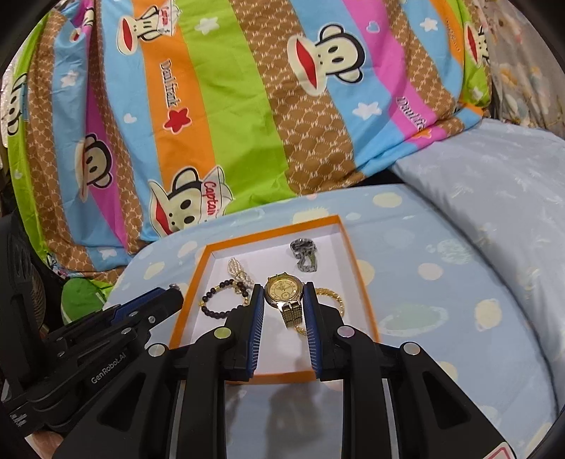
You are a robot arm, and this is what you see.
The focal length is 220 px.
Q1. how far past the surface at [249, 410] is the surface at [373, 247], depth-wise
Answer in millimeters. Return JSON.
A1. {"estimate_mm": 118}

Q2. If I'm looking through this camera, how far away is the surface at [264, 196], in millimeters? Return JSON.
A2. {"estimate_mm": 420}

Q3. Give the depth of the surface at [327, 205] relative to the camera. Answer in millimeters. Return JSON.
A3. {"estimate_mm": 372}

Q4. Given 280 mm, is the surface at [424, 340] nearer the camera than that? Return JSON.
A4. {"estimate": true}

